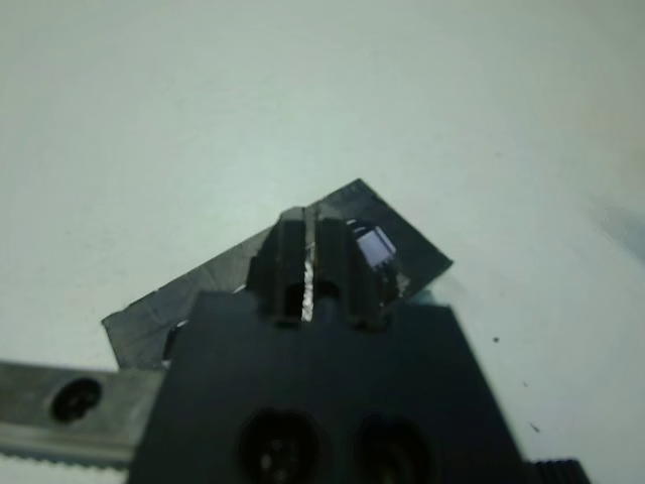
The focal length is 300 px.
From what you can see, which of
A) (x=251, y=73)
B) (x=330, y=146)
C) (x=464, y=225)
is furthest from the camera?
(x=251, y=73)

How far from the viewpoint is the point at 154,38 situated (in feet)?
0.722

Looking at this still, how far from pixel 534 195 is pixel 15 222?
0.253 m

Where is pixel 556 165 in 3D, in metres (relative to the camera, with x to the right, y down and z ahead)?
(0.131, -0.041, 0.155)

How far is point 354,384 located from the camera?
0.045 m

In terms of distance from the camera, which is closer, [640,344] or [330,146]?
[640,344]

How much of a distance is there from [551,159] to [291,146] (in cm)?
14.0

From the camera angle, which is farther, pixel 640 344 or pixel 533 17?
pixel 533 17

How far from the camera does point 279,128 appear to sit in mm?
174

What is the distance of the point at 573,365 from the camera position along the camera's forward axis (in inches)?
4.15

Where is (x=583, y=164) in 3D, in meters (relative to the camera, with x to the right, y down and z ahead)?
(0.147, -0.042, 0.155)

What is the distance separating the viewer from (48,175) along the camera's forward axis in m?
0.154

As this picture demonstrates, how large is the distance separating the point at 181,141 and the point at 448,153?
149 millimetres

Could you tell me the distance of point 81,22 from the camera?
0.232 meters

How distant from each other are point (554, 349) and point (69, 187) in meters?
0.228

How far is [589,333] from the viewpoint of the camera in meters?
0.111

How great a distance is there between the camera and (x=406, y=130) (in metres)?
0.174

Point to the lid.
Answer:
(404,252)
